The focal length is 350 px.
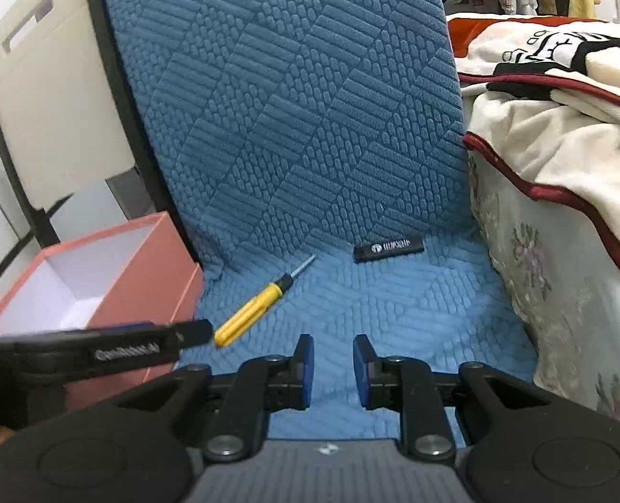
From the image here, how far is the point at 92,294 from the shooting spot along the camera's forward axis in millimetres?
515

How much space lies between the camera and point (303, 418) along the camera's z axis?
0.269 metres

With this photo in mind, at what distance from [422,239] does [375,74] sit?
0.653 ft

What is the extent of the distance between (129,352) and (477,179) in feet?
1.202

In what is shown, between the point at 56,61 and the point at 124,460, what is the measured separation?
0.503 meters

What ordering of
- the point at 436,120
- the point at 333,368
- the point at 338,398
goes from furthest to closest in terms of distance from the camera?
the point at 436,120, the point at 333,368, the point at 338,398

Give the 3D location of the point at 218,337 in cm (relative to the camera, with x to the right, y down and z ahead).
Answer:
(-9.7, 9.0, 35.6)

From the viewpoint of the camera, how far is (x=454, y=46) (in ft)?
1.390

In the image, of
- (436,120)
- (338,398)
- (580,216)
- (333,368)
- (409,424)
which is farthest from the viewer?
(436,120)

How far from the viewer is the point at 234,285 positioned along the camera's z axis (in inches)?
17.37

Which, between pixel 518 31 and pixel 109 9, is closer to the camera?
pixel 109 9

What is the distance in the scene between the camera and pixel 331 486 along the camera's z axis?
0.152ft

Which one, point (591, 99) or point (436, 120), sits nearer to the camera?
point (591, 99)

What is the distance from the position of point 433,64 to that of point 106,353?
355 millimetres

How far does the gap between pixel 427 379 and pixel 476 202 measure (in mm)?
346

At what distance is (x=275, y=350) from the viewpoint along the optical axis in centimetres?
33.9

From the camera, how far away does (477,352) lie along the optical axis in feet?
0.879

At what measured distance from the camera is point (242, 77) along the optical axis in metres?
0.333

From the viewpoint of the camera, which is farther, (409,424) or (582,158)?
(582,158)

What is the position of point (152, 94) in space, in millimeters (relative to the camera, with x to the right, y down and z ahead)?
(-178, -175, 341)

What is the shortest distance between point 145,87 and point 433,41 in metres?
0.310

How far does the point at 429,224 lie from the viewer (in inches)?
15.68

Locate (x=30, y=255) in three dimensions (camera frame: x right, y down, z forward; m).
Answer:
(-0.612, 0.006, 0.594)
